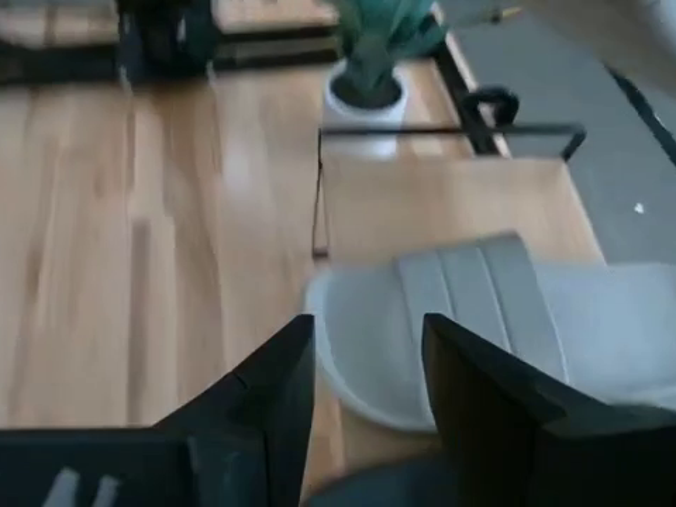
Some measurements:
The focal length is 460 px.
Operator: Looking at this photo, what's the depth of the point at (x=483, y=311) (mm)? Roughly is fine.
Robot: Roughly 236 mm from the viewpoint.
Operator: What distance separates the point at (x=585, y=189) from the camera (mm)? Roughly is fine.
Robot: Roughly 1675 mm.
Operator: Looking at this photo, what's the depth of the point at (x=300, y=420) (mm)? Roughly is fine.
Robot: Roughly 81 mm.
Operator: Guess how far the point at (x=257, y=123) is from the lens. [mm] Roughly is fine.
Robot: Roughly 578 mm.
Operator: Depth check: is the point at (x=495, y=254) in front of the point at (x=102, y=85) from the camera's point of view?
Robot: Yes
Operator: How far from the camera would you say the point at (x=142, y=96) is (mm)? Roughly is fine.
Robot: Estimated at 588 mm.
